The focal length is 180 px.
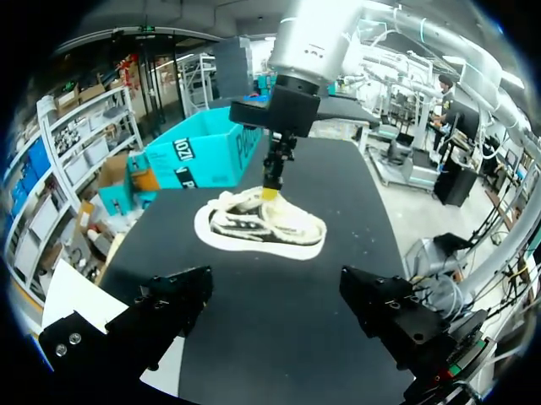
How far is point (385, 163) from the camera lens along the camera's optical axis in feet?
6.068

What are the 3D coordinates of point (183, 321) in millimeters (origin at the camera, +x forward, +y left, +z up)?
(60, 42, -51)

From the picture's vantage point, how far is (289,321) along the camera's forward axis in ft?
0.771

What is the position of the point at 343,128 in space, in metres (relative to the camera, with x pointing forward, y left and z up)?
(2.631, -1.135, 1.319)

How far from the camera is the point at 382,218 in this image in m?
0.377

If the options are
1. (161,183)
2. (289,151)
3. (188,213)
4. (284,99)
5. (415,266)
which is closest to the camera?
(284,99)

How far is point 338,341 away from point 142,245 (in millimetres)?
463

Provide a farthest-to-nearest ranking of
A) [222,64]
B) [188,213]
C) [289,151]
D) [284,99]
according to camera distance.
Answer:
[222,64] > [188,213] > [289,151] > [284,99]

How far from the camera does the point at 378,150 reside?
6.991 feet

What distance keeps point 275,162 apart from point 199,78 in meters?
4.328

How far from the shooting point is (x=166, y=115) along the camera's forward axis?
2352mm

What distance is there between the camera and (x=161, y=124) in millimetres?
2232

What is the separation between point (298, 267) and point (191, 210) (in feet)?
0.997

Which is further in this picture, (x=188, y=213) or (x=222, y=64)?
(x=222, y=64)

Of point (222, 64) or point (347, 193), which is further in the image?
point (222, 64)

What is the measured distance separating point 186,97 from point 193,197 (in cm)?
366.5

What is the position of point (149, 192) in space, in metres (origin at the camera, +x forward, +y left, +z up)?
(1.358, 1.175, 0.137)

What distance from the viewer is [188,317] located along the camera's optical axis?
65 millimetres

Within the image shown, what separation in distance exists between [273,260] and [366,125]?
50.51 inches

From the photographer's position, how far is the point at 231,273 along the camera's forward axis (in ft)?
0.988

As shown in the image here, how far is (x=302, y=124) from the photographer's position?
210mm

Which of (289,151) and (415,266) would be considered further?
(415,266)
